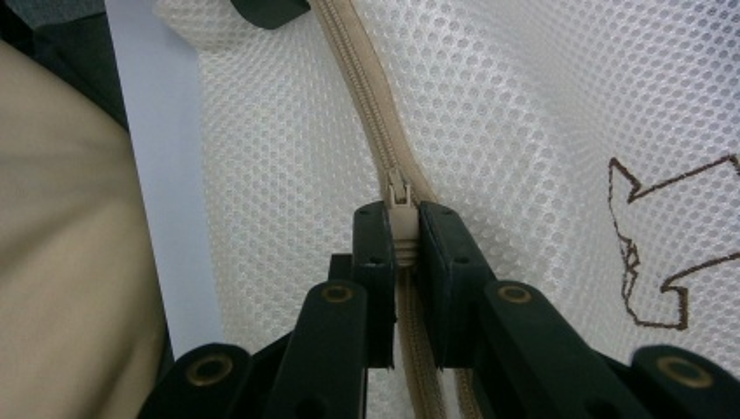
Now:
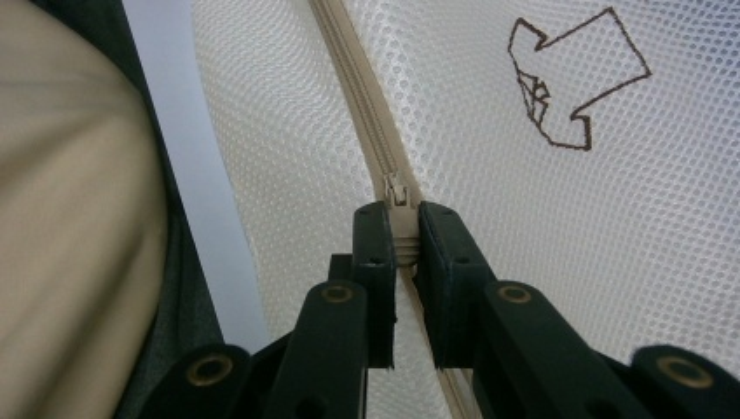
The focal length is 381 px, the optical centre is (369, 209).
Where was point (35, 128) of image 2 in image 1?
[16, 222]
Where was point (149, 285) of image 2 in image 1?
[136, 403]
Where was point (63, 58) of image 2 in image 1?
[64, 123]
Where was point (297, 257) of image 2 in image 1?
out of view
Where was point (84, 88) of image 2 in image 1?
[83, 162]
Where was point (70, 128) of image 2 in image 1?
[59, 218]
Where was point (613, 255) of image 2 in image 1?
out of view
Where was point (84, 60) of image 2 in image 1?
[88, 124]
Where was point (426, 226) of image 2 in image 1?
on the gripper
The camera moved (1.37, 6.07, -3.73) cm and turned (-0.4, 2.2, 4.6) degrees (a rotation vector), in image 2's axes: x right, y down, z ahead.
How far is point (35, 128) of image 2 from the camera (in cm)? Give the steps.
Match in image 1: (16, 222)
Lens distortion: small
Without the rotation = (16, 222) rotated by (0.4, -2.2, -4.6) degrees = (-10, 250)
Shift in y = 250 - 128 = 122 px
Pixels from centre = 250 - 209 = 41 px
Depth = (focal length * move down - pixels from centre * move ahead) / shift = (381 * 6.07 - 41 * (-3.73)) / 122 = (2312.67 - (-152.93)) / 122 = 2465.6 / 122 = 20.2 cm
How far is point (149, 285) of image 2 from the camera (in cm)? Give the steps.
Match in image 1: (136, 403)
Lens distortion: small
Without the rotation = (136, 403) rotated by (0.4, -2.2, -4.6) degrees = (133, 423)
Shift in y = 423 - 285 = 138 px
Pixels from centre = 423 - 209 = 214 px
Depth = (focal length * move down - pixels from centre * move ahead) / shift = (381 * 6.07 - 214 * (-3.73)) / 138 = (2312.67 - (-798.22)) / 138 = 3110.89 / 138 = 22.5 cm
